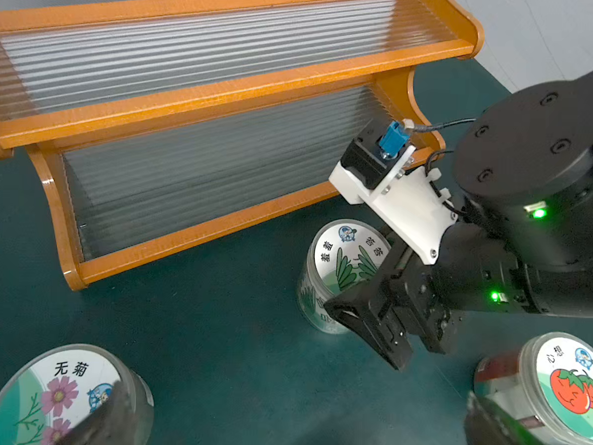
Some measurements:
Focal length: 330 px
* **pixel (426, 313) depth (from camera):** 233 millimetres.
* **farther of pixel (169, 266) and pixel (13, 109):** Pixel (169, 266).
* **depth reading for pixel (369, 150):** 229 millimetres.
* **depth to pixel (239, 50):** 337 millimetres.
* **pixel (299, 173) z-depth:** 455 millimetres.
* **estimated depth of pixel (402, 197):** 235 millimetres.
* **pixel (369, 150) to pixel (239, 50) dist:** 189 millimetres.
